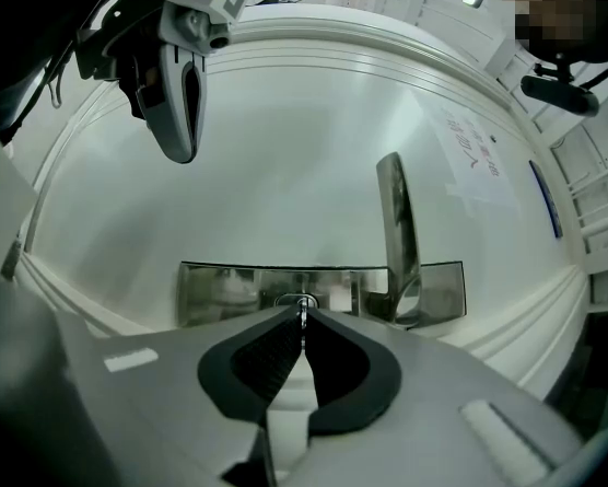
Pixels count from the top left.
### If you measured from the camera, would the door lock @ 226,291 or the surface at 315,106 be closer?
the door lock @ 226,291

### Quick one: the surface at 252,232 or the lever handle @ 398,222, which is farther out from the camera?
the surface at 252,232

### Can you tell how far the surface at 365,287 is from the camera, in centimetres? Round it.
15 cm

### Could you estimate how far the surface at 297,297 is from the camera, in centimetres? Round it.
14 cm

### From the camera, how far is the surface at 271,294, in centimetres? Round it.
15 cm

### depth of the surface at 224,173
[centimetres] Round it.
18 cm

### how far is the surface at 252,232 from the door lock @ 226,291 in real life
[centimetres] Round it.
6 cm

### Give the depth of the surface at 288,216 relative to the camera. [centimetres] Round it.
17 cm

